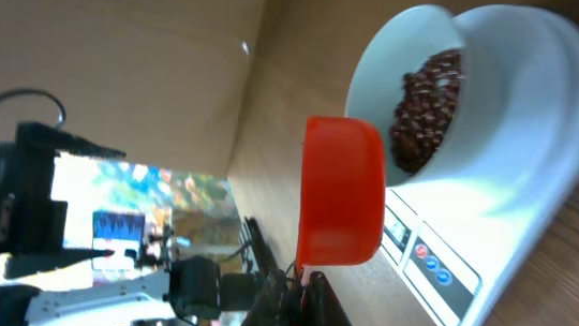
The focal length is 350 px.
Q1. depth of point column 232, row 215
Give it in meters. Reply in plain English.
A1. In this image, the depth of point column 232, row 215 is roughly 3.011 meters.

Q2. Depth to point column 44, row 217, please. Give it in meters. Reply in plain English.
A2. Point column 44, row 217 appears at a camera distance of 0.335 meters.

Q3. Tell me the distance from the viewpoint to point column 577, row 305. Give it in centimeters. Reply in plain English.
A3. The camera sees point column 577, row 305 at a depth of 18.7 centimeters.

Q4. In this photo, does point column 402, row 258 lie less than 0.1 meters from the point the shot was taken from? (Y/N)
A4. N

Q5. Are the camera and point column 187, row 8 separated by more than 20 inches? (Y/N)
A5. Y

